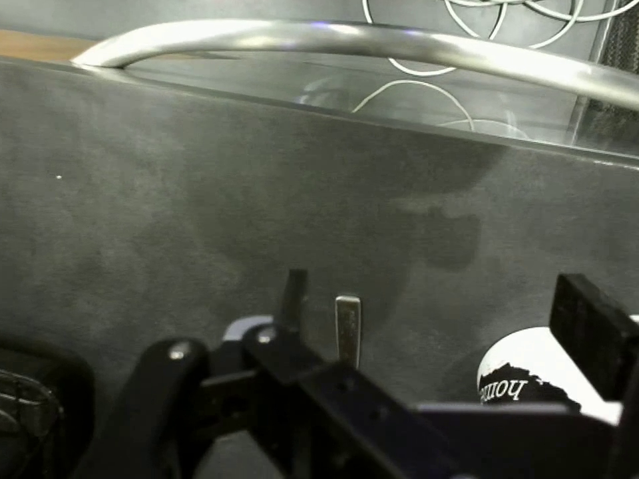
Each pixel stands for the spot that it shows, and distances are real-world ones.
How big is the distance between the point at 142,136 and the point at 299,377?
0.902ft

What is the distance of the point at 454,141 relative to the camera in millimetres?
286

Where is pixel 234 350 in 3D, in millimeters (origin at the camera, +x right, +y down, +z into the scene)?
(-19, 26, 114)

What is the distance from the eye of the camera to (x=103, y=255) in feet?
1.200

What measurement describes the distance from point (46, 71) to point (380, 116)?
217 mm

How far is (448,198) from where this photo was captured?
0.979 feet

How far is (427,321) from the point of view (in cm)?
33.0

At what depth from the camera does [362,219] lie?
0.315m

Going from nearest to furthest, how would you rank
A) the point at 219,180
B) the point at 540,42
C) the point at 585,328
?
the point at 585,328 < the point at 219,180 < the point at 540,42

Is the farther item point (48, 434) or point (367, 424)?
point (48, 434)

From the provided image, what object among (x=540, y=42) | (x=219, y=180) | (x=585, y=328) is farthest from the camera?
(x=540, y=42)

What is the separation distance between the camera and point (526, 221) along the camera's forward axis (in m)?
0.293

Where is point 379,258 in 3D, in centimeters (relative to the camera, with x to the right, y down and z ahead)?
(4.0, 1.3, 32.2)

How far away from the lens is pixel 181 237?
348mm

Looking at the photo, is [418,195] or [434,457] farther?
[418,195]

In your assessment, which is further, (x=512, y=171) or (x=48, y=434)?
(x=48, y=434)

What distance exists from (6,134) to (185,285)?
0.159 m

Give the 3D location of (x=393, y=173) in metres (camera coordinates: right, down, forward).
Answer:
(0.046, -0.041, 0.301)

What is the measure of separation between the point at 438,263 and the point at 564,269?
7.8cm

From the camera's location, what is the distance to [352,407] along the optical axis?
0.085 m

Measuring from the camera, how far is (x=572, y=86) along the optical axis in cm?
33.9

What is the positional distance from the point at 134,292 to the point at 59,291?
6.2cm

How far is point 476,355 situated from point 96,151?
0.963ft
